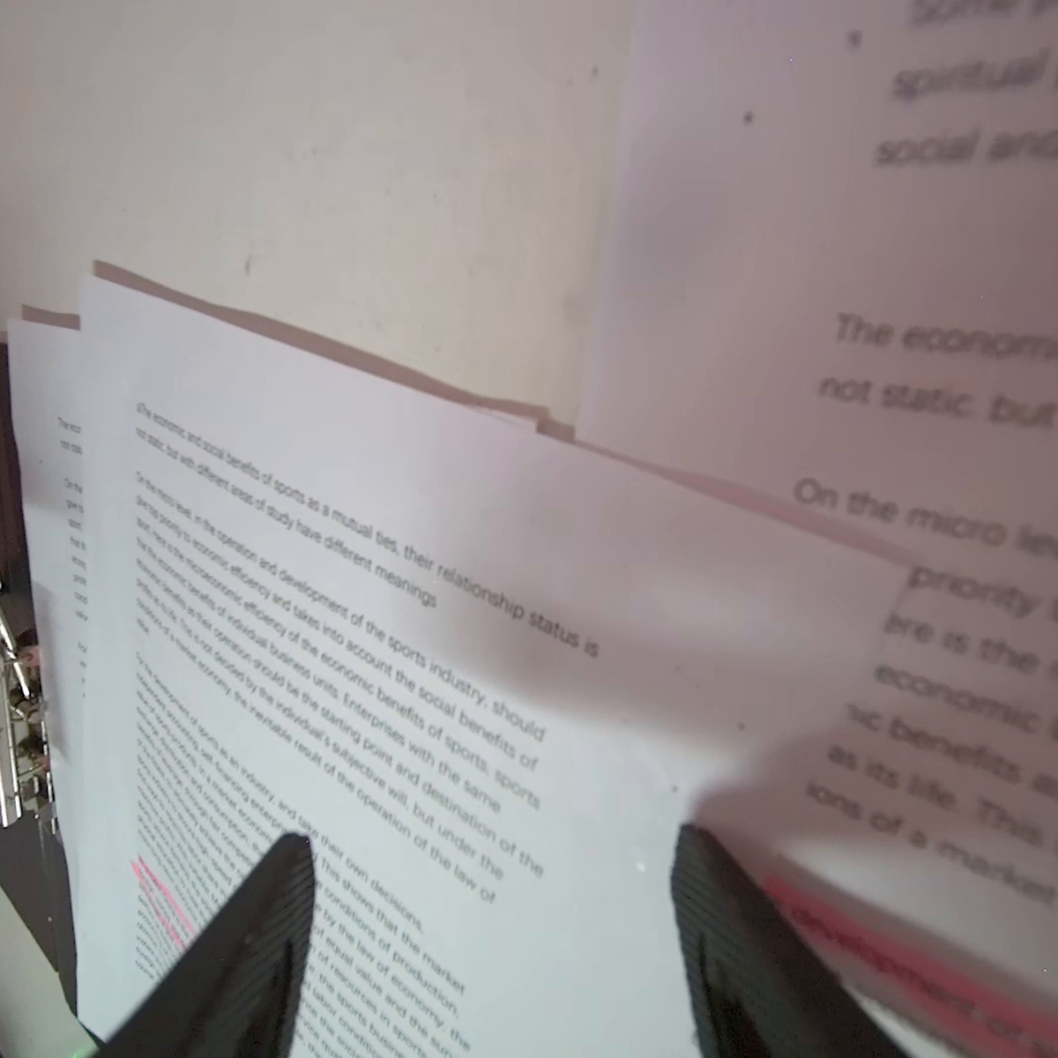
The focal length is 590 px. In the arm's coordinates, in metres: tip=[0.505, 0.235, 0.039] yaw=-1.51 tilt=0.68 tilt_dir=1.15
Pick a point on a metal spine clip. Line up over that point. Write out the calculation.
Metal spine clip: at (8, 663)
Going straight down, the gripper lands at: (543, 799)
Offset right in the image ~ -0.232 m
Offset up in the image ~ -0.022 m (as if seen from straight overhead; perspective puts the point's pixel above the landing spot)
Image right, in the arm's axes = (cos(yaw), sin(yaw)) = (cos(-1.51), sin(-1.51)) = (0.061, -0.998)
Image up, in the arm's axes = (-sin(yaw), cos(yaw)) = (0.998, 0.061)
Move = offset right * image right + offset up * image up = -0.232 * (0.061, -0.998) + (-0.022) * (0.998, 0.061) = (-0.036, 0.230) m
Target = tip + move = (0.505, 0.235) + (-0.036, 0.230) = (0.469, 0.465) m
Length of the move = sqrt((-0.036)**2 + 0.230**2) = 0.233 m
Lined up already (within 0.02 m)? 0.233 >= 0.02, so no
